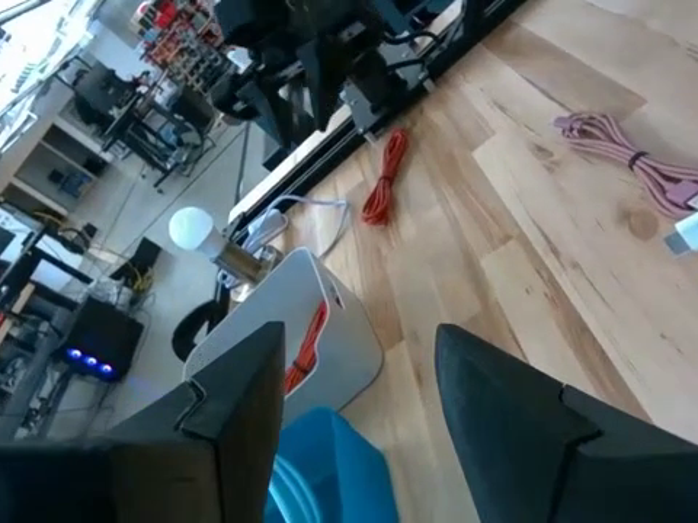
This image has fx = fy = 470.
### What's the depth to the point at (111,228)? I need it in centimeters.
503.9 cm

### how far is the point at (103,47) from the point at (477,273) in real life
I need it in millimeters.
5681 mm

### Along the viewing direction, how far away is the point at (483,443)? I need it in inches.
3.2 in

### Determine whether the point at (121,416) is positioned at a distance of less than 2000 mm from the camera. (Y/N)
N

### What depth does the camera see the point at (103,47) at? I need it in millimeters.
4852 mm

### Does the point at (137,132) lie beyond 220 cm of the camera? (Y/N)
Y

